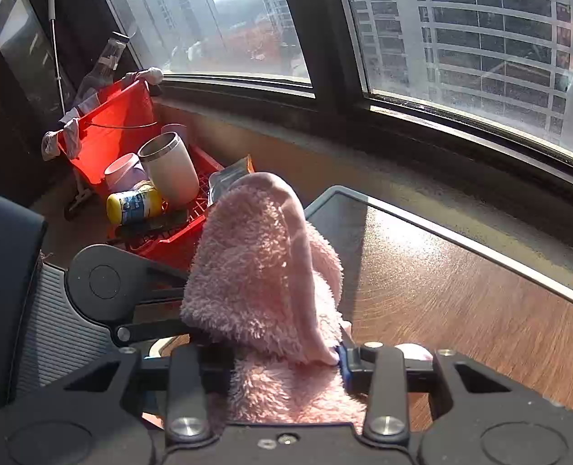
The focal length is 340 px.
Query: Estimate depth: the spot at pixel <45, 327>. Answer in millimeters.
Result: ~132 mm
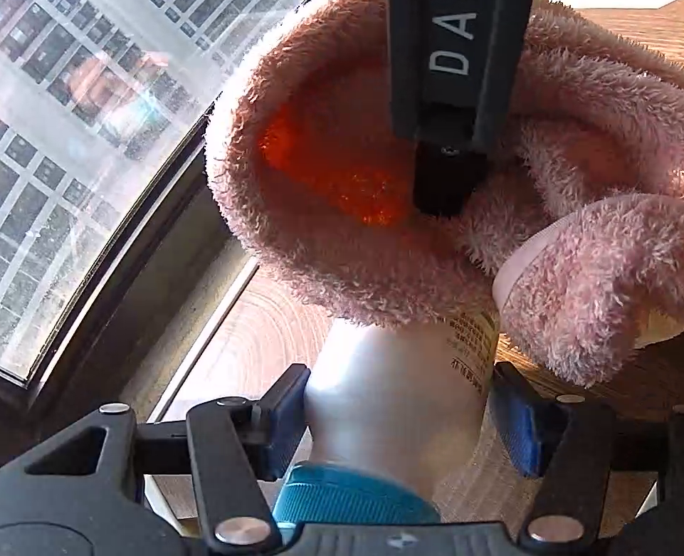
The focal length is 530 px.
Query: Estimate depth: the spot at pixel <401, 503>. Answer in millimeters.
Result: ~109 mm
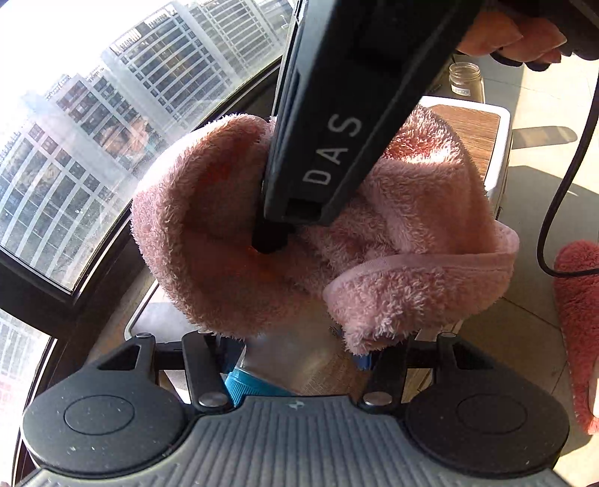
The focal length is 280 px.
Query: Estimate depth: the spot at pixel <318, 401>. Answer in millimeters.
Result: ~64 mm
